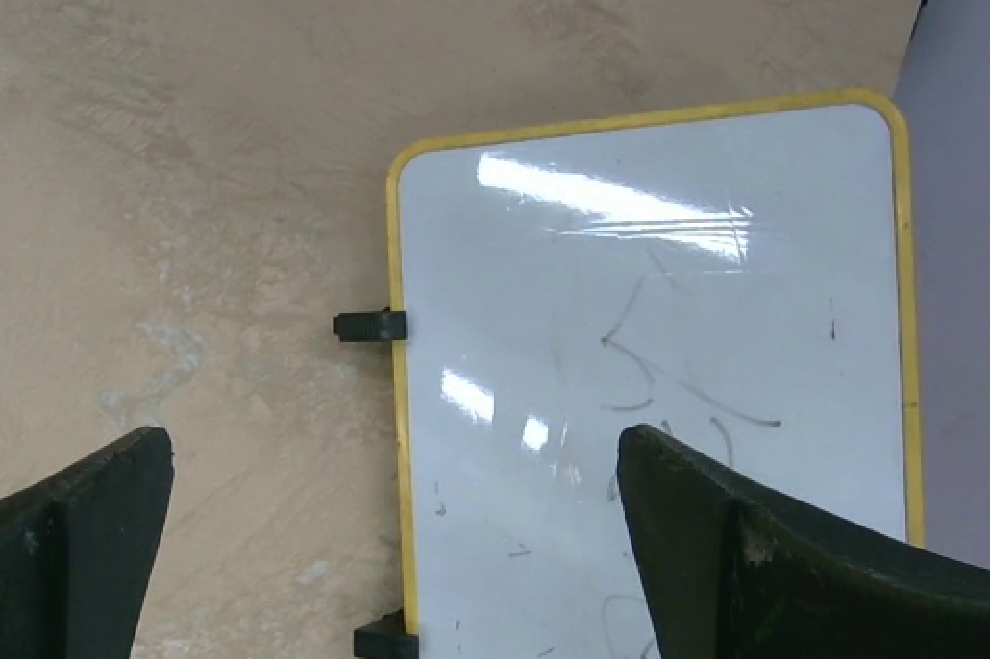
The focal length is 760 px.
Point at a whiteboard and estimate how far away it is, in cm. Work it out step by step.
Pixel: (683, 273)
Edges: (401, 464), (912, 441)
Size in the image = sqrt((912 - 401)**2 + (464 - 441)**2) = 512 px
Real size ~ 20.8 cm
Depth = focal length * real size / size in the image = 760 * 20.8 / 512 = 30.9 cm
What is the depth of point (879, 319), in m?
0.293
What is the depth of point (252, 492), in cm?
35.5
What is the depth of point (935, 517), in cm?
39.1
